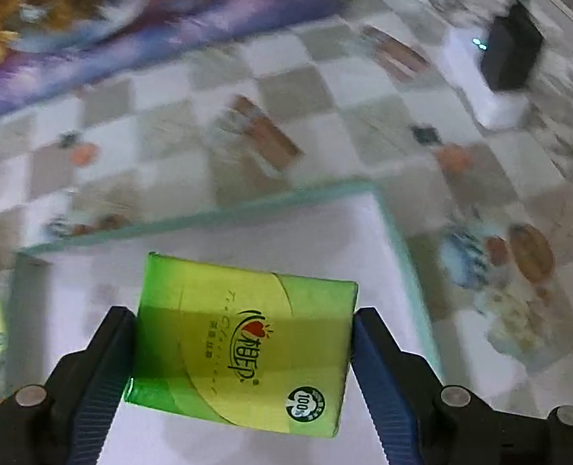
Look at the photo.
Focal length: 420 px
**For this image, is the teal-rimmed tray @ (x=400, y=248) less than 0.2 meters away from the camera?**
No.

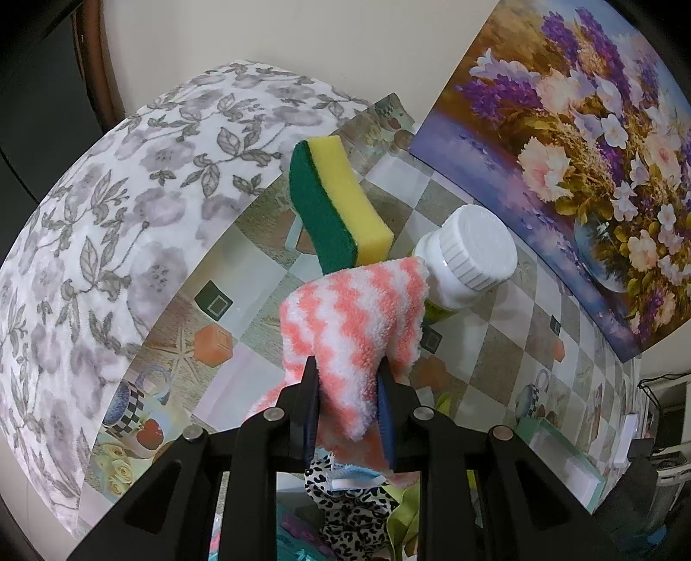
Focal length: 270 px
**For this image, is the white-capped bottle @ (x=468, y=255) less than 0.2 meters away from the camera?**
Yes.

